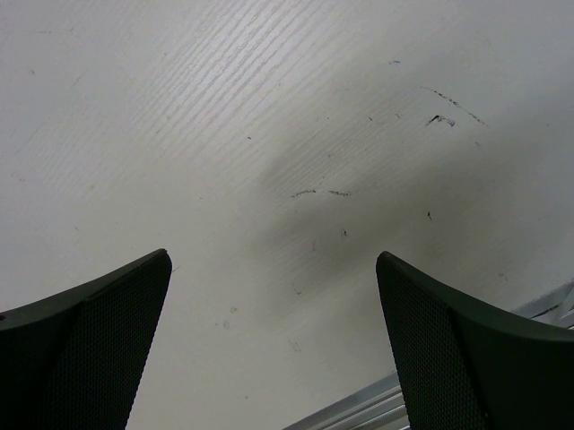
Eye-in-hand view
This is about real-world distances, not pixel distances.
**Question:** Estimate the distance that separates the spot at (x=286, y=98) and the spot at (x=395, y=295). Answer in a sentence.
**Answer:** Measured point to point, the spot at (x=286, y=98) and the spot at (x=395, y=295) are 12.8cm apart.

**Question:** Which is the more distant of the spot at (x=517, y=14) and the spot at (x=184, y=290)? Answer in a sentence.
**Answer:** Given the spot at (x=517, y=14) and the spot at (x=184, y=290), the farther one from the lens is the spot at (x=184, y=290).

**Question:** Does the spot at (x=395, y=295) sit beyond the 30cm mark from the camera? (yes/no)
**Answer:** no

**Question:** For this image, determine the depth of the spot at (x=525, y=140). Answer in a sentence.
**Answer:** By my estimate, the spot at (x=525, y=140) is 18.5cm from the camera.

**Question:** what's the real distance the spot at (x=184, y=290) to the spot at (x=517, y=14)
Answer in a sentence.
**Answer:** The distance separating the spot at (x=184, y=290) and the spot at (x=517, y=14) is roughly 25.5cm.

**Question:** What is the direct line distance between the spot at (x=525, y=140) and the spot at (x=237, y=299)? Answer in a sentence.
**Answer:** The actual distance between the spot at (x=525, y=140) and the spot at (x=237, y=299) is close to 20.1cm.

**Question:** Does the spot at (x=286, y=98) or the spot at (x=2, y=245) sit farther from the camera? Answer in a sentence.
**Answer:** Of the spot at (x=286, y=98) and the spot at (x=2, y=245), the camera is farther from the spot at (x=2, y=245).

